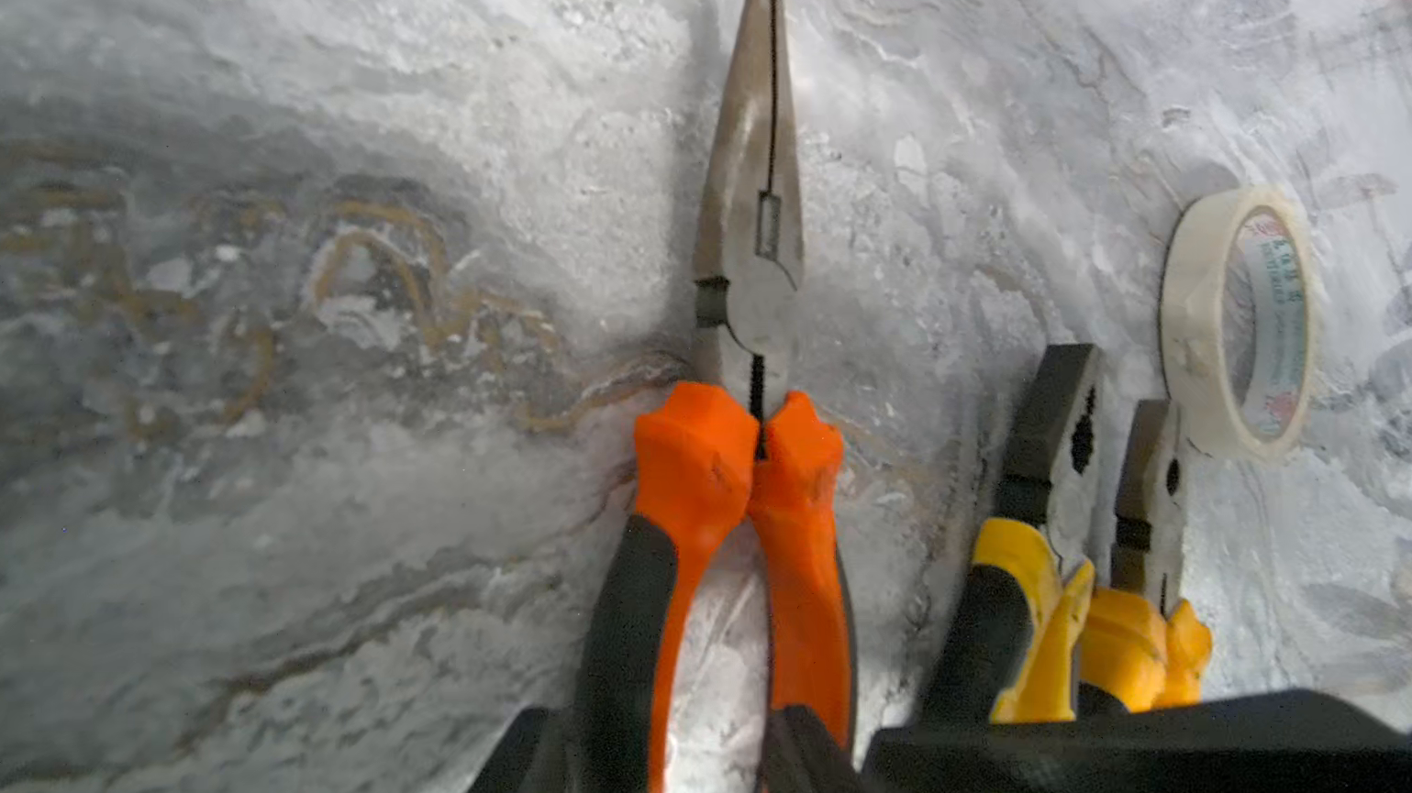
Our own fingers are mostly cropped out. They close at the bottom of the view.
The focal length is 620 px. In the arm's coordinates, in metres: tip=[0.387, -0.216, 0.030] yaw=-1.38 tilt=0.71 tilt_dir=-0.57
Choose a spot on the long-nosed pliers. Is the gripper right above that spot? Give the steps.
Long-nosed pliers: pixel (744, 453)
Where the gripper would land: (659, 738)
Offset right in the picture: about 0.014 m
Offset up in the picture: about 0.042 m
Picture right, in the arm's axes = (cos(yaw), sin(yaw)) = (cos(-1.38), sin(-1.38)) = (0.190, -0.982)
Picture up, in the arm's axes = (-sin(yaw), cos(yaw)) = (0.982, 0.190)
Move = offset right * picture right + offset up * picture up = 0.014 * (0.190, -0.982) + 0.042 * (0.982, 0.190) = (0.044, -0.006) m
Goal = tip + move = (0.387, -0.216) + (0.044, -0.006) = (0.431, -0.222) m
Distance to move = sqrt(0.044^2 + (-0.006)^2) = 0.044 m
Lined up (within 0.02 m)? 0.044 >= 0.02, so no
